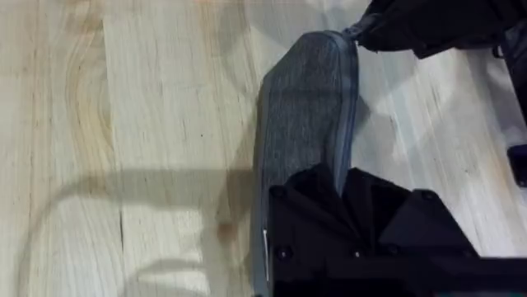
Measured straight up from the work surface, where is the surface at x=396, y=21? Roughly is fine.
5 in
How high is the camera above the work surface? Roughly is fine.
11 in
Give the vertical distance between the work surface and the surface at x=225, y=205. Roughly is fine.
0 in
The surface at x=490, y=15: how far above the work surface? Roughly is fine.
7 in
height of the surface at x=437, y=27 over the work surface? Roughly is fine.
6 in
